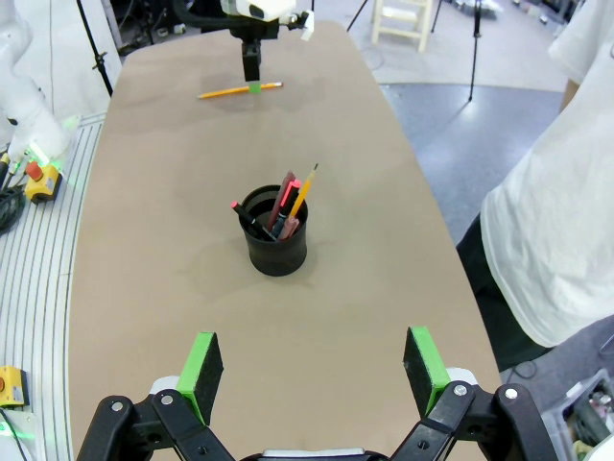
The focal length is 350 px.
camera range to the lone pen at pixel <241, 91> = 67.4 centimeters
point <539, 28> compared to point <456, 360>, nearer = point <456, 360>
camera-to-point <472, 41> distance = 267.3 centimeters
the pen holder at pixel <276, 245> depth (from camera) = 40.8 centimeters
point <460, 208> or point <11, 150> farther away = point <460, 208>
point <421, 142> depth from viewpoint = 193.5 centimeters
viewer distance to point <607, 285> = 38.2 centimeters
